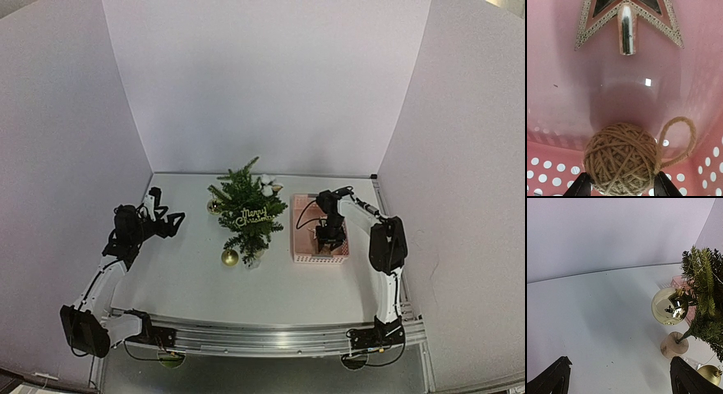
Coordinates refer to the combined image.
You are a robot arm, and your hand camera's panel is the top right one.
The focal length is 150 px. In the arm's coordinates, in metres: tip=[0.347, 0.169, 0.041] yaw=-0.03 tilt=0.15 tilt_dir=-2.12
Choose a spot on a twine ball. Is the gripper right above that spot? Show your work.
Twine ball: at (620, 166)
Going straight down, the gripper lands at: (622, 179)
Gap right in the picture ≈ -0.001 m
Gap up in the picture ≈ 0.015 m
Picture right, in the arm's axes = (cos(yaw), sin(yaw)) = (cos(-0.03), sin(-0.03)) = (1.000, -0.030)
Picture up, in the arm's axes = (-sin(yaw), cos(yaw)) = (0.030, 1.000)
Move = gap right × picture right + gap up × picture up = -0.001 × (1.000, -0.030) + 0.015 × (0.030, 1.000) = (-0.001, 0.015) m
Goal = tip + move = (0.347, 0.169) + (-0.001, 0.015) = (0.346, 0.184) m
Distance to move = √((-0.001)² + 0.015²) = 0.015 m
Lined up (within 0.02 m)? 0.015 < 0.02, so yes
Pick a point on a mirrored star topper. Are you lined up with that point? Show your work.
Mirrored star topper: at (628, 18)
Going straight down, the gripper lands at: (622, 179)
Gap right in the picture ≈ 0.002 m
Gap up in the picture ≈ 0.092 m
Picture right, in the arm's axes = (cos(yaw), sin(yaw)) = (cos(-0.03), sin(-0.03)) = (1.000, -0.030)
Picture up, in the arm's axes = (-sin(yaw), cos(yaw)) = (0.030, 1.000)
Move = gap right × picture right + gap up × picture up = 0.002 × (1.000, -0.030) + 0.092 × (0.030, 1.000) = (0.005, 0.092) m
Goal = tip + move = (0.347, 0.169) + (0.005, 0.092) = (0.352, 0.261) m
Distance to move = √(0.005² + 0.092²) = 0.092 m
Lined up (within 0.02 m)? 0.092 ≥ 0.02, so no
